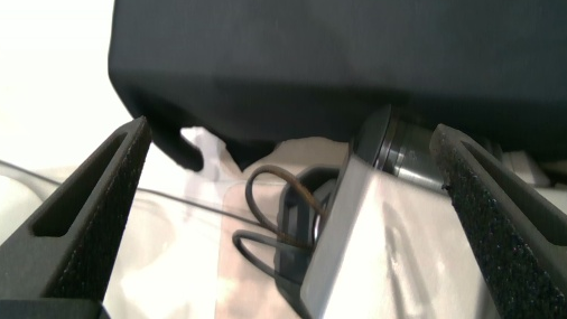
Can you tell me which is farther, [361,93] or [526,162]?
[526,162]

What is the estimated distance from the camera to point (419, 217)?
0.210 metres

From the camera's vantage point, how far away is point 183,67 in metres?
0.333

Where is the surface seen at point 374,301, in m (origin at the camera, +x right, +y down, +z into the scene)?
(0.049, 0.077, 0.203)

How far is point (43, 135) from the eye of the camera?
1050 mm

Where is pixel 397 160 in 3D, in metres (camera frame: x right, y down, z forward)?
(0.064, 0.000, 0.211)

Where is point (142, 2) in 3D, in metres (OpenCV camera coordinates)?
(-0.135, -0.151, 0.334)

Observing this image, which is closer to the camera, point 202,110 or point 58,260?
point 58,260

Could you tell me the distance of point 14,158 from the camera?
3.434 ft

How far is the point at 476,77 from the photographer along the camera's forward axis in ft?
1.117

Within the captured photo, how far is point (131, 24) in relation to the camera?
1.092 ft

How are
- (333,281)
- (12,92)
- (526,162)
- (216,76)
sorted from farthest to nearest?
(12,92) → (526,162) → (216,76) → (333,281)

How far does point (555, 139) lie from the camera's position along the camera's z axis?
1.278 feet

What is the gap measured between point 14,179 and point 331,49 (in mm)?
1113

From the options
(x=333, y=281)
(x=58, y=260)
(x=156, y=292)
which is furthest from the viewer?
(x=156, y=292)

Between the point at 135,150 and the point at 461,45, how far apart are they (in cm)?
33.1

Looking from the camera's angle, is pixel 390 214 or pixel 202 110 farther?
pixel 202 110

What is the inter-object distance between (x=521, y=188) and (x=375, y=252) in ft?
0.385

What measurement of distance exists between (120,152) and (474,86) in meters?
0.332

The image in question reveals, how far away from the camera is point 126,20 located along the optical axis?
333mm

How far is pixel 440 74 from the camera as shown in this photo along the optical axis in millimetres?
340

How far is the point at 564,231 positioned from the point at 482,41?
0.308m

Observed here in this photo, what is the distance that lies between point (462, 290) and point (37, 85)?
123.8 cm
